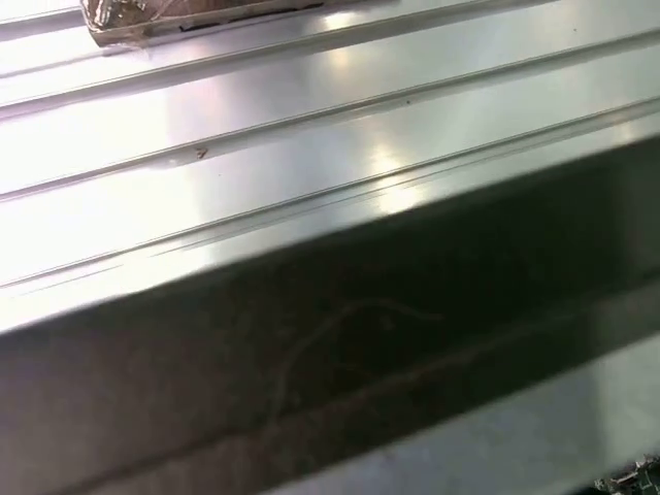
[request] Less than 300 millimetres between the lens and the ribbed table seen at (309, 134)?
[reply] yes
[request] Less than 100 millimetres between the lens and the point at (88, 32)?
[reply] no
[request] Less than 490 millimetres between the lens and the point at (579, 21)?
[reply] yes
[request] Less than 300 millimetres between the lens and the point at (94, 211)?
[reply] yes
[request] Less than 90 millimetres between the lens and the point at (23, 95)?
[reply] no
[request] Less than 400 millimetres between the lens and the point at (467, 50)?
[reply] yes
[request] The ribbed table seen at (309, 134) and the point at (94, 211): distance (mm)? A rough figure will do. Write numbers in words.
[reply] one hundred nine millimetres
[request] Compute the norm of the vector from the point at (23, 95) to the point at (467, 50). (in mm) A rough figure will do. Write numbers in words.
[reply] two hundred twenty-seven millimetres
